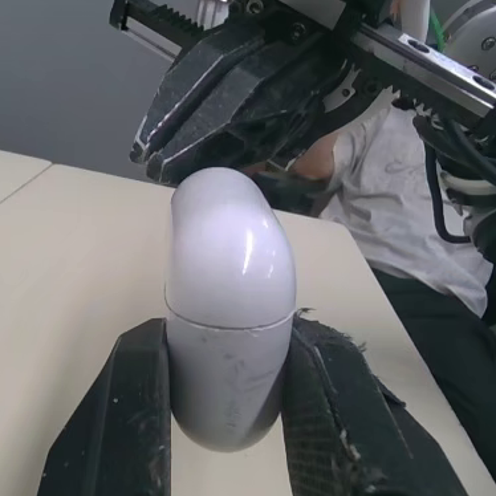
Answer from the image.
From end to end, how long is the earbud case at x=228, y=318? Answer in inches. Return JSON.
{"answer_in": 1.9}
Do you know how wide the earbud case at x=228, y=318 is? Answer in inches. Return JSON.
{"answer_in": 0.8}
What's the distance to the earbud case at x=228, y=318 from the camera position? Answer in inches. Return JSON.
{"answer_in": 3.0}
